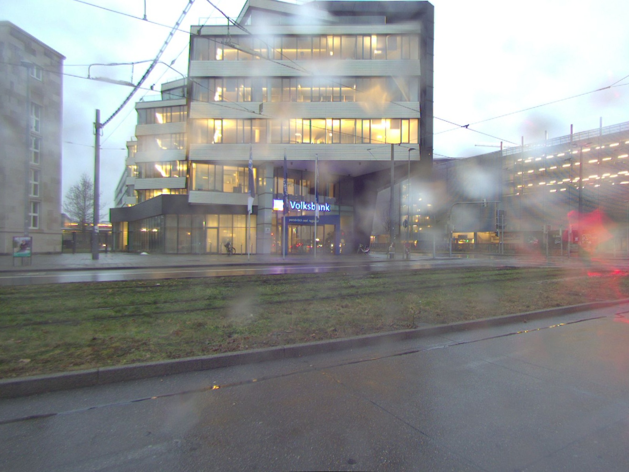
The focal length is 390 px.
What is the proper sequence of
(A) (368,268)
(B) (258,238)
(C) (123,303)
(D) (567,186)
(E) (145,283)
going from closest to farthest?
(C) (123,303)
(E) (145,283)
(A) (368,268)
(B) (258,238)
(D) (567,186)

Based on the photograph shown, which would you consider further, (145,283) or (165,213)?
(165,213)

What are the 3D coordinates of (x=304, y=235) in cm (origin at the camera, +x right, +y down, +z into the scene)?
(-117, -1, 4518)

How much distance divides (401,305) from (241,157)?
30021 millimetres

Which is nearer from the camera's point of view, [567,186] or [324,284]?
[324,284]

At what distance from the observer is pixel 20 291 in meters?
10.0

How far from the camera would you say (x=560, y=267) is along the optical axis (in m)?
19.1

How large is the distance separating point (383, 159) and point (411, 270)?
19478mm

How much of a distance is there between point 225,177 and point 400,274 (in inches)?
1006

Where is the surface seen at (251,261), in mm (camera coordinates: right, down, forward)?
(-3413, 1338, 21169)

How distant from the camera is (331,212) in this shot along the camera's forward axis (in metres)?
38.9

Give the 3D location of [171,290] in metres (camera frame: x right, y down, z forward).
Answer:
(-3.71, 1.36, 10.20)

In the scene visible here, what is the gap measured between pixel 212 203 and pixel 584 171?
7391 cm

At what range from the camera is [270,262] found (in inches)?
857

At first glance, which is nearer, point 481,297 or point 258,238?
point 481,297

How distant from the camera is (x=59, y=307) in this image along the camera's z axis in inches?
298

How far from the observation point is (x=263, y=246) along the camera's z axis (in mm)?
36305

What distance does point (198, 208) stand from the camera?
1503 inches

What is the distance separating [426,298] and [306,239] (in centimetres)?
3694

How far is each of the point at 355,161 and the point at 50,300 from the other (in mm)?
30095

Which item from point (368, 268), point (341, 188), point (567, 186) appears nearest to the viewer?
point (368, 268)

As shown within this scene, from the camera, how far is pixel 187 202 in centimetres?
3825

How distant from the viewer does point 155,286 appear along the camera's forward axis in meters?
11.1
